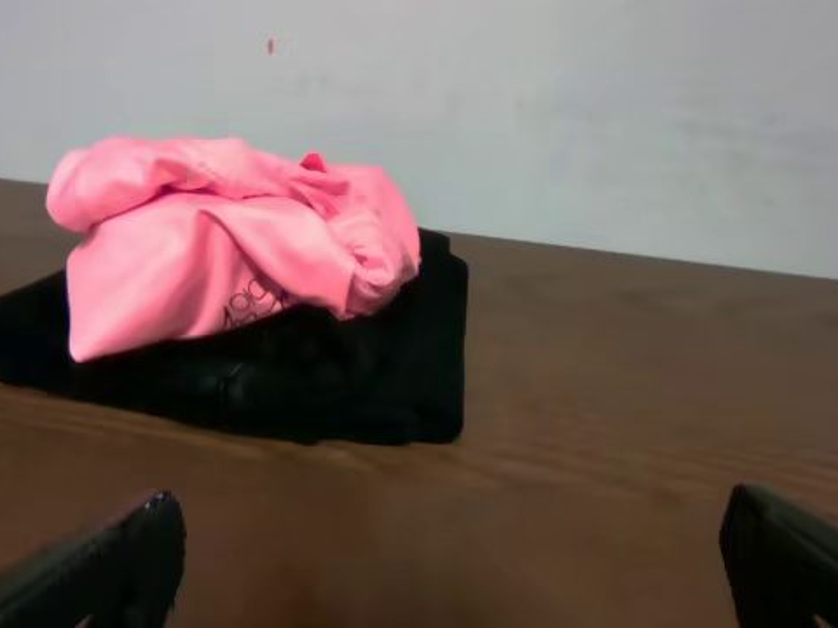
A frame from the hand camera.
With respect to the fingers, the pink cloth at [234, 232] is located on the left.
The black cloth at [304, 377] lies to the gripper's left.
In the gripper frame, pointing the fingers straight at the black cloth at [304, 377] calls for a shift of 7.9cm left and 10.2cm down.
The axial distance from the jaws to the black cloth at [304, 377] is 20.3cm.
